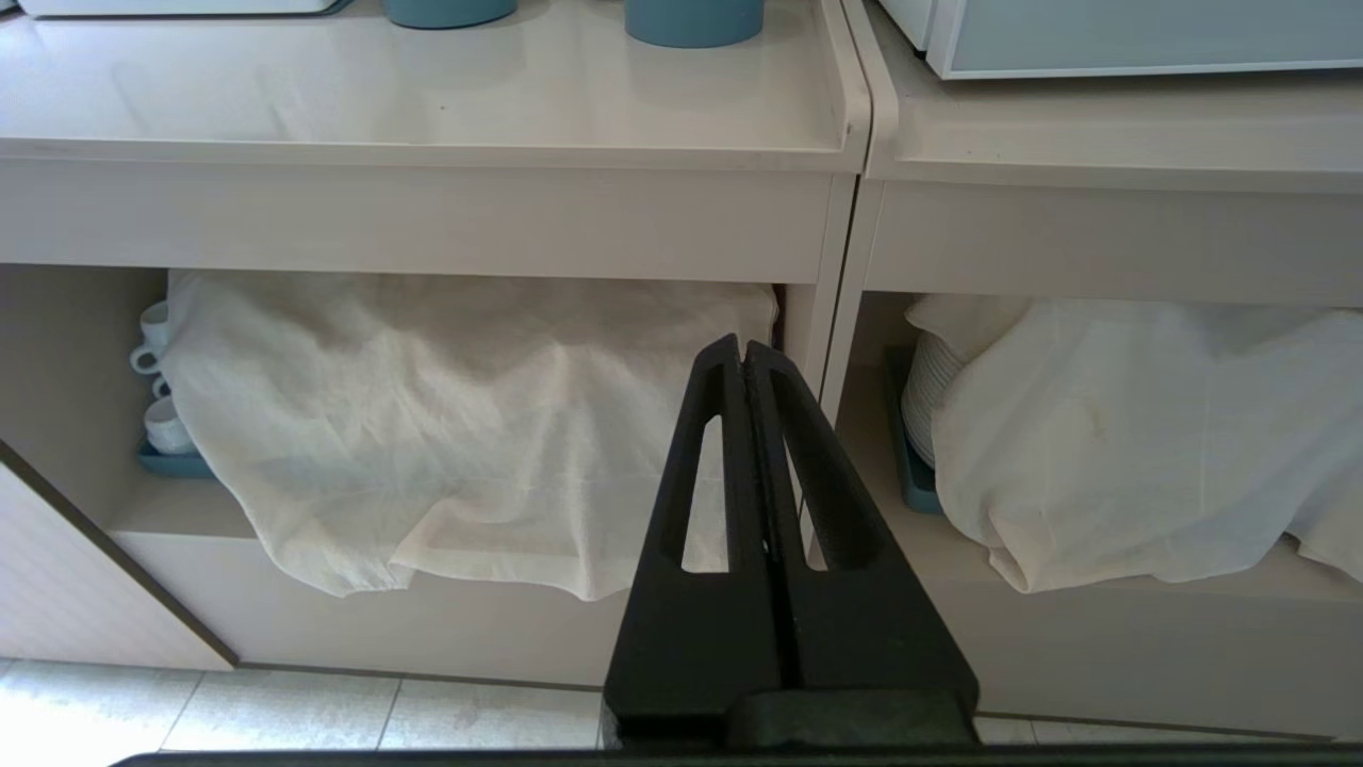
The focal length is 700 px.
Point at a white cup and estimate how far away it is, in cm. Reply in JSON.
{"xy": [167, 435], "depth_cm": 84.3}
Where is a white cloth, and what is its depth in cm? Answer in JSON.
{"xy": [428, 417], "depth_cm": 76.2}
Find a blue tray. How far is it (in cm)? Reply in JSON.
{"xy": [916, 472], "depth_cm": 82.5}
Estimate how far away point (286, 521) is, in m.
0.803
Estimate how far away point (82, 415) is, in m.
0.792
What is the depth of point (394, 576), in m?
0.801
